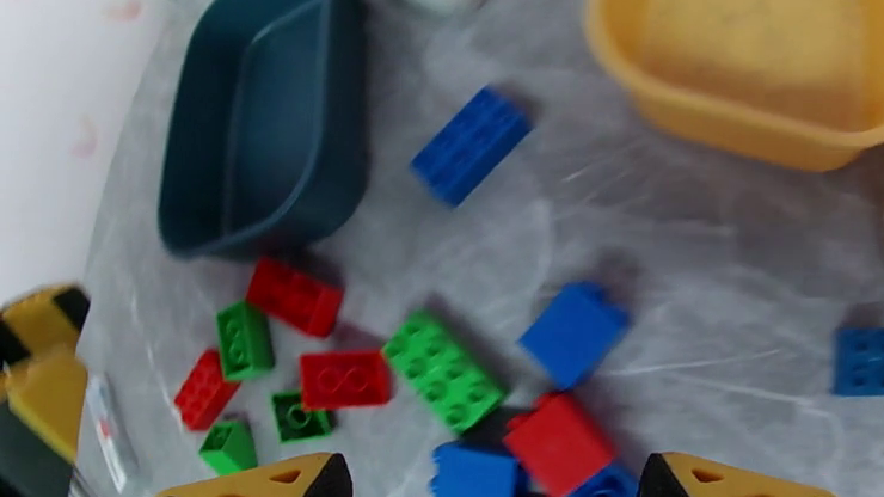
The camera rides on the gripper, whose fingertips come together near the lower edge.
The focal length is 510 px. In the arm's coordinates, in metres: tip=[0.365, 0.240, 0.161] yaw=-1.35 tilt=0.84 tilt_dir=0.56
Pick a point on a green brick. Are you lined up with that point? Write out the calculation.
Green brick: pixel (446, 376)
Going straight down, the gripper lands at: (605, 422)
Offset right in the picture: about -0.075 m
Offset up in the picture: about 0.024 m
Picture right, in the arm's axes = (cos(yaw), sin(yaw)) = (cos(-1.35), sin(-1.35)) = (0.219, -0.976)
Picture up, in the arm's axes = (-sin(yaw), cos(yaw)) = (0.976, 0.219)
Move = offset right * picture right + offset up * picture up = -0.075 * (0.219, -0.976) + 0.024 * (0.976, 0.219) = (0.007, 0.078) m
Target = tip + move = (0.365, 0.240) + (0.007, 0.078) = (0.372, 0.318) m
Length of the move = sqrt(0.007^2 + 0.078^2) = 0.078 m
Lined up (within 0.02 m)? 0.078 >= 0.02, so no
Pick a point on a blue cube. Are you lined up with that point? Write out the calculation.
Blue cube: pixel (575, 331)
Going straight down, the gripper lands at: (605, 422)
Offset right in the picture: about -0.008 m
Offset up in the picture: about 0.043 m
Picture right, in the arm's axes = (cos(yaw), sin(yaw)) = (cos(-1.35), sin(-1.35)) = (0.219, -0.976)
Picture up, in the arm's axes = (-sin(yaw), cos(yaw)) = (0.976, 0.219)
Move = offset right * picture right + offset up * picture up = -0.008 * (0.219, -0.976) + 0.043 * (0.976, 0.219) = (0.040, 0.017) m
Target = tip + move = (0.365, 0.240) + (0.040, 0.017) = (0.405, 0.257) m
Length of the move = sqrt(0.040^2 + 0.017^2) = 0.043 m
Lined up (within 0.02 m)? 0.043 >= 0.02, so no
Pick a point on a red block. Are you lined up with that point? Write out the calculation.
Red block: pixel (207, 392)
Going straight down, the gripper lands at: (605, 422)
Offset right in the picture: about -0.267 m
Offset up in the picture: about 0.003 m
Picture right, in the arm's axes = (cos(yaw), sin(yaw)) = (cos(-1.35), sin(-1.35)) = (0.219, -0.976)
Picture up, in the arm's axes = (-sin(yaw), cos(yaw)) = (0.976, 0.219)
Move = offset right * picture right + offset up * picture up = -0.267 * (0.219, -0.976) + 0.003 * (0.976, 0.219) = (-0.056, 0.261) m
Target = tip + move = (0.365, 0.240) + (-0.056, 0.261) = (0.309, 0.501) m
Length of the move = sqrt((-0.056)^2 + 0.261^2) = 0.267 m
Lined up (within 0.02 m)? 0.267 >= 0.02, so no
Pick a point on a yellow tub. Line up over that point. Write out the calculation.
Yellow tub: pixel (751, 4)
Going straight down, the gripper lands at: (605, 422)
Offset right in the picture: about 0.113 m
Offset up in the picture: about 0.222 m
Picture right, in the arm's axes = (cos(yaw), sin(yaw)) = (cos(-1.35), sin(-1.35)) = (0.219, -0.976)
Picture up, in the arm's axes = (-sin(yaw), cos(yaw)) = (0.976, 0.219)
Move = offset right * picture right + offset up * picture up = 0.113 * (0.219, -0.976) + 0.222 * (0.976, 0.219) = (0.241, -0.062) m
Target = tip + move = (0.365, 0.240) + (0.241, -0.062) = (0.606, 0.178) m
Length of the move = sqrt(0.241^2 + (-0.062)^2) = 0.249 m
Lined up to begin with (within 0.02 m)? 0.249 >= 0.02, so no
